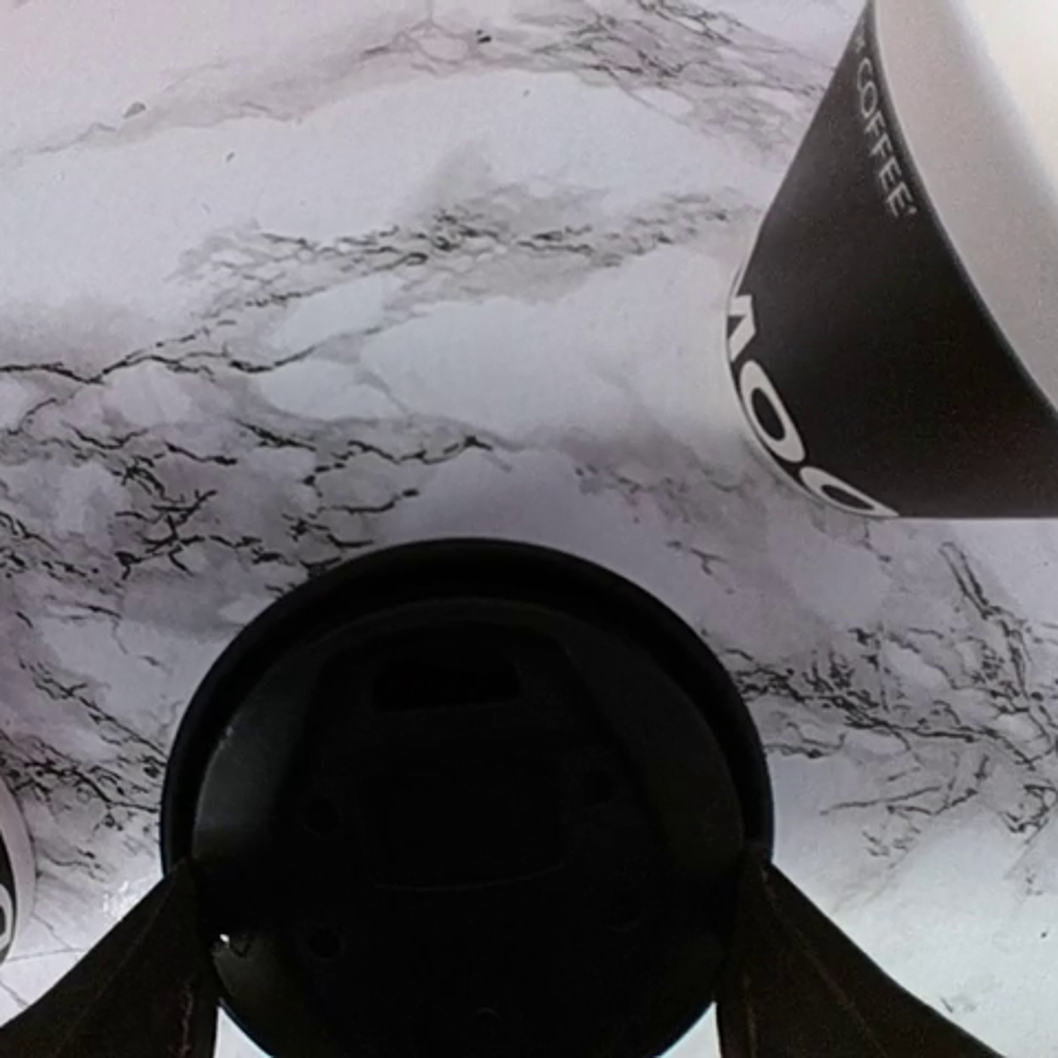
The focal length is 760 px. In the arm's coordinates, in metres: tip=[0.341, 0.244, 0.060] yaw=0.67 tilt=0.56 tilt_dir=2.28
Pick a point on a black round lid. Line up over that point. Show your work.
Black round lid: at (468, 794)
Where the gripper would land: (466, 908)
Error right in the image ≈ 0.000 m
Error up in the image ≈ 0.018 m
Image right, in the arm's axes = (cos(yaw), sin(yaw)) = (cos(0.67), sin(0.67)) = (0.784, 0.621)
Image up, in the arm's axes = (-sin(yaw), cos(yaw)) = (-0.621, 0.784)
Move = error right × image right + error up × image up = 0.000 × (0.784, 0.621) + 0.018 × (-0.621, 0.784) = (-0.011, 0.014) m
Target = tip + move = (0.341, 0.244) + (-0.011, 0.014) = (0.330, 0.258) m
Distance to move = √((-0.011)² + 0.014²) = 0.018 m
Lined up before the move (within 0.02 m)? 0.018 < 0.02, so yes
